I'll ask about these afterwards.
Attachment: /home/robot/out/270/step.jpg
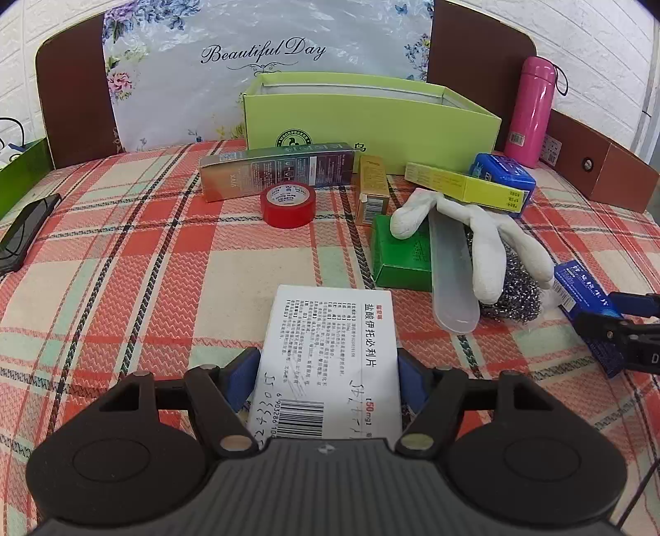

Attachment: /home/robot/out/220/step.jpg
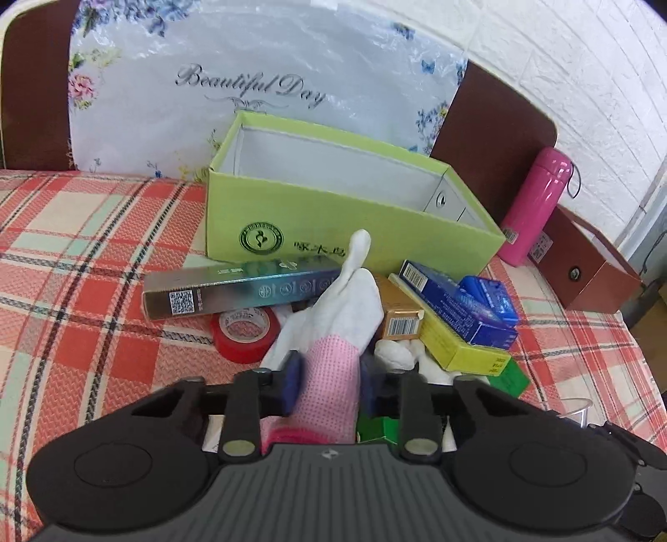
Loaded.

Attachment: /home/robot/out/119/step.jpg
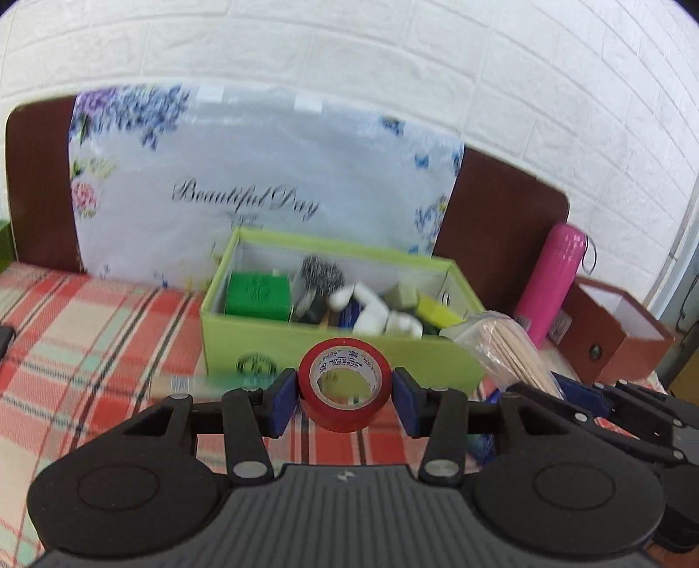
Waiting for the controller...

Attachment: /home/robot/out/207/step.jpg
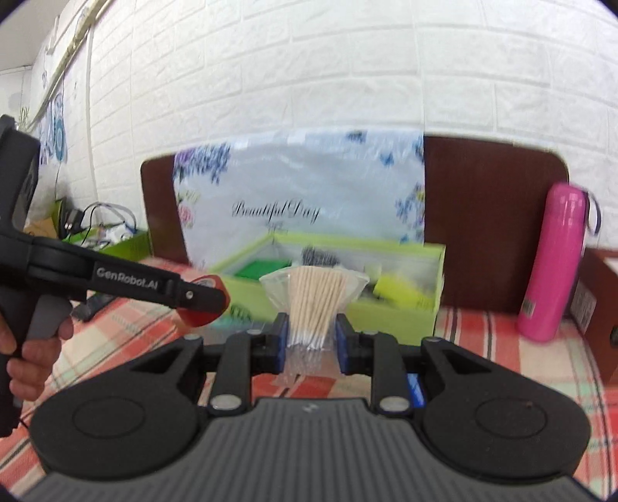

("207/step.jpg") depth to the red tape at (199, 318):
6.8 inches
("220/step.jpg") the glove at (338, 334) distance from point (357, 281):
1.6 inches
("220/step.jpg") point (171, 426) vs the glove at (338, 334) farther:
the glove at (338, 334)
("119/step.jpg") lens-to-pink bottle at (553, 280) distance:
15.4 inches
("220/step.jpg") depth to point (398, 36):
10.3 inches
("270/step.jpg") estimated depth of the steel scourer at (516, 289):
6.6 inches
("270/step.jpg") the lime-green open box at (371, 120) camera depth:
10.7 inches
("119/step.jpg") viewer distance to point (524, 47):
11.0 inches
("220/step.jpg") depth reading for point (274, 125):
12.6 inches
